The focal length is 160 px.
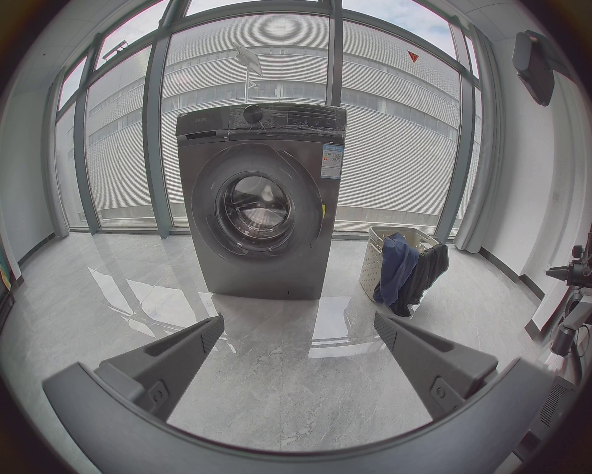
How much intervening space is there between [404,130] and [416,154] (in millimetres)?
262

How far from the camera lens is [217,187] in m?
0.51

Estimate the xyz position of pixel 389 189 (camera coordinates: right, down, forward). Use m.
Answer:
(0.874, -0.441, 1.331)

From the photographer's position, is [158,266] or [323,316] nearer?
[323,316]

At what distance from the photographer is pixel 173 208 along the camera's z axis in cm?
131.2

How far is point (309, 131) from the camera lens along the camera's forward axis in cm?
43.9

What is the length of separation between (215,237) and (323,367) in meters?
0.65

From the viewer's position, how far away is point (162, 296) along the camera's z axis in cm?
70.9

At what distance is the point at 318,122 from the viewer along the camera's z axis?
1.406ft

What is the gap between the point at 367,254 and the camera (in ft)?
2.71

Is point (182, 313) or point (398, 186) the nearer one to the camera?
point (182, 313)

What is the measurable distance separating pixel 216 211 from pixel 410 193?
1.67m

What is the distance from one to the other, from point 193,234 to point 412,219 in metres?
1.89

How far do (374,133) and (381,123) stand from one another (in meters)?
0.12

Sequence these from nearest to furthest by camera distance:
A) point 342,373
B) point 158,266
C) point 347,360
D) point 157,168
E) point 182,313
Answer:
point 342,373
point 347,360
point 182,313
point 158,266
point 157,168

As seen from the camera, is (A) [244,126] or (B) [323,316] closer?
(A) [244,126]

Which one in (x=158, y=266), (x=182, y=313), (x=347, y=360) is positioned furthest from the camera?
(x=158, y=266)

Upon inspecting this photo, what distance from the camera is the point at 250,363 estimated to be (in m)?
0.49

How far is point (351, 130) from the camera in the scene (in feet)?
3.61

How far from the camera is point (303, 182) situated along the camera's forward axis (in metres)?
0.49

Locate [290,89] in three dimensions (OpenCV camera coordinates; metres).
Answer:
(-0.035, -1.074, 0.922)

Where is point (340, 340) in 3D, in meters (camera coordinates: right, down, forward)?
(0.190, 0.440, 0.597)

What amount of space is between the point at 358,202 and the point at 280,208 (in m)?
1.04
